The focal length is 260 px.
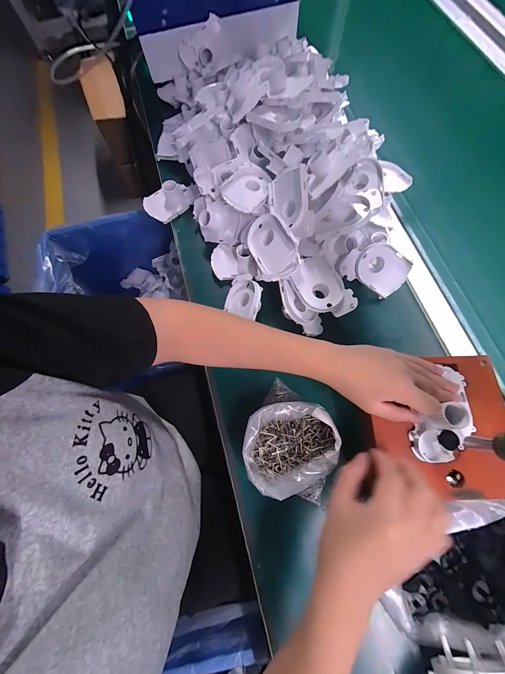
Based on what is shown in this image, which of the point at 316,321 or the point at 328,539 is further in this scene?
the point at 316,321

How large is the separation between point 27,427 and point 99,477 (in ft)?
0.245

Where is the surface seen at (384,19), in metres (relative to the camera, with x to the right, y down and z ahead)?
(0.485, -1.165, 0.948)

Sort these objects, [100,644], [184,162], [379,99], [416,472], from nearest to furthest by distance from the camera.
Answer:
[100,644], [416,472], [184,162], [379,99]

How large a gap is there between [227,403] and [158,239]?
555 millimetres

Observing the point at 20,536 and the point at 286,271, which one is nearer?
the point at 20,536

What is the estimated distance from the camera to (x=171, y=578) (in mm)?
252

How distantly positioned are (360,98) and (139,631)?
1682mm

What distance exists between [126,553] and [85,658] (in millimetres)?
65

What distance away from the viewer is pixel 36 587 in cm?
17.2

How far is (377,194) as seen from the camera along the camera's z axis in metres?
0.365

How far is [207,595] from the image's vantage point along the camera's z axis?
459mm

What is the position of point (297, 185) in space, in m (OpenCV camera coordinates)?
(0.062, -0.209, 0.356)

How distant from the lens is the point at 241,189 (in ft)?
1.311

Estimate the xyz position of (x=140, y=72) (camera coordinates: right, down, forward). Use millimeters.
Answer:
(-264, -621, 606)

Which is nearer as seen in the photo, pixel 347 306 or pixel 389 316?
pixel 347 306

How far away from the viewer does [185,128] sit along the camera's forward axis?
1.386 ft

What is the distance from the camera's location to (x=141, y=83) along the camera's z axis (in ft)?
2.093

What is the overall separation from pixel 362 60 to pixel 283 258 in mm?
1295

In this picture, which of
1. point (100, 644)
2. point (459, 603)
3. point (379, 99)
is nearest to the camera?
point (100, 644)

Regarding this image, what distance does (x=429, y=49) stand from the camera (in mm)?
965

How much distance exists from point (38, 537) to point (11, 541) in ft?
0.051

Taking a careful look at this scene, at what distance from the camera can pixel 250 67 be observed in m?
0.411
